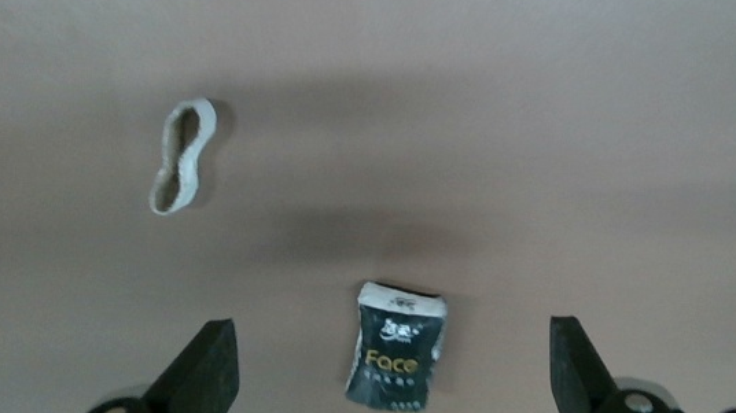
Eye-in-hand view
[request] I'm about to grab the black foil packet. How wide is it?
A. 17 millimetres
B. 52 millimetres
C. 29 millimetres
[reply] B
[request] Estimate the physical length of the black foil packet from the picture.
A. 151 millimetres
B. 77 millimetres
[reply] B
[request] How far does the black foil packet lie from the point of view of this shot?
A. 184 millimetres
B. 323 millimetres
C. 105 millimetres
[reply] B
